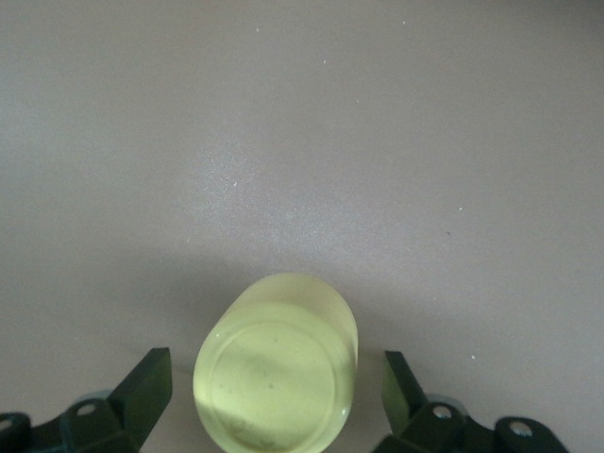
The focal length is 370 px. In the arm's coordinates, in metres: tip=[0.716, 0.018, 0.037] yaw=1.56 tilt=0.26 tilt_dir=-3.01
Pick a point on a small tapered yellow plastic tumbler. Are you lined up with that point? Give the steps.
Small tapered yellow plastic tumbler: at (276, 363)
Spot straight below the gripper: (280, 360)
Offset right in the image: about 0.003 m
Offset up in the image: about 0.010 m
Image right, in the arm's axes = (cos(yaw), sin(yaw)) = (cos(1.56), sin(1.56)) = (0.011, 1.000)
Image up, in the arm's axes = (-sin(yaw), cos(yaw)) = (-1.000, 0.011)
Move = offset right * image right + offset up * image up = 0.003 * (0.011, 1.000) + 0.010 * (-1.000, 0.011) = (-0.010, 0.003) m
Goal = tip + move = (0.716, 0.018) + (-0.010, 0.003) = (0.706, 0.021) m
Distance to move = sqrt((-0.010)^2 + 0.003^2) = 0.010 m
Lined up (within 0.02 m)? 0.010 < 0.02, so yes
